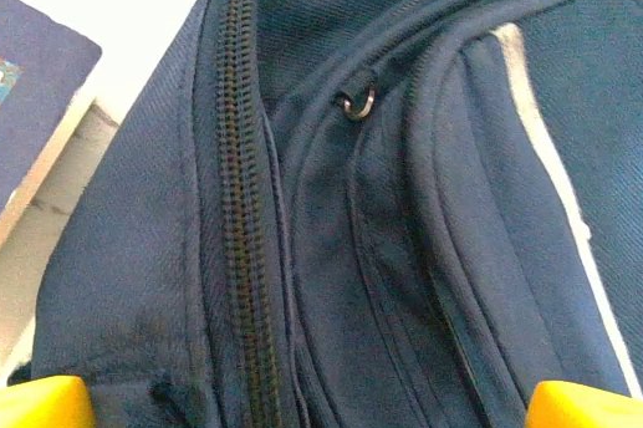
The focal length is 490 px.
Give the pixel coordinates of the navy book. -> <24, 81>
